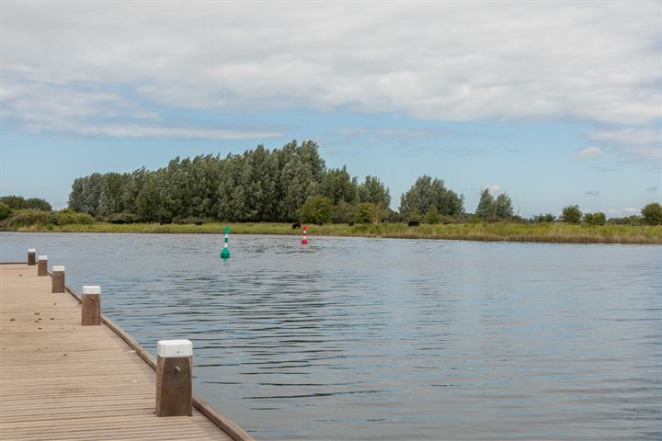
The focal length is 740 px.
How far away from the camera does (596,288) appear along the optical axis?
3144cm

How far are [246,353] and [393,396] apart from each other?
464 centimetres

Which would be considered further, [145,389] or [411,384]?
[411,384]

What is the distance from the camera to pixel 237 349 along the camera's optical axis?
1614 cm

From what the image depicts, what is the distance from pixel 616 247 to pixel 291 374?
222 feet

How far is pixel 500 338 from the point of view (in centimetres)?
1809

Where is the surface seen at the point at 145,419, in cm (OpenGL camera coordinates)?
(-211, -227, -849)

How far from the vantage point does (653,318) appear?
22.1 meters

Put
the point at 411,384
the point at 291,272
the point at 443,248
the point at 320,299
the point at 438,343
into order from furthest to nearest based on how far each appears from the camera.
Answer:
the point at 443,248 > the point at 291,272 > the point at 320,299 > the point at 438,343 > the point at 411,384

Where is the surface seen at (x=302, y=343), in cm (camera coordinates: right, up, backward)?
(-64, -282, -1709)

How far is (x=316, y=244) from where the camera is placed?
78.1 m

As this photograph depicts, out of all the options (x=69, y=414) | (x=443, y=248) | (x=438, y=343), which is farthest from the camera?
(x=443, y=248)

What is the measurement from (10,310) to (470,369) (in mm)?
12414

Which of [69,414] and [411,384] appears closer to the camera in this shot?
[69,414]

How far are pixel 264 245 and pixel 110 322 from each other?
196ft

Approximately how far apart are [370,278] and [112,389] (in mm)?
26046

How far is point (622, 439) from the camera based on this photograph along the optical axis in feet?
32.2

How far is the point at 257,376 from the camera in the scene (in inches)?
527

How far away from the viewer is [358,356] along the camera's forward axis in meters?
15.6

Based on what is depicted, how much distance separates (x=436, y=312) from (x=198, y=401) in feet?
49.0

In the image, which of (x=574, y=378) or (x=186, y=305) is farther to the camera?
(x=186, y=305)

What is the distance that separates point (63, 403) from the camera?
9273mm

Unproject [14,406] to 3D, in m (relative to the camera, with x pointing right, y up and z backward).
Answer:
(-3.88, -2.28, -9.13)
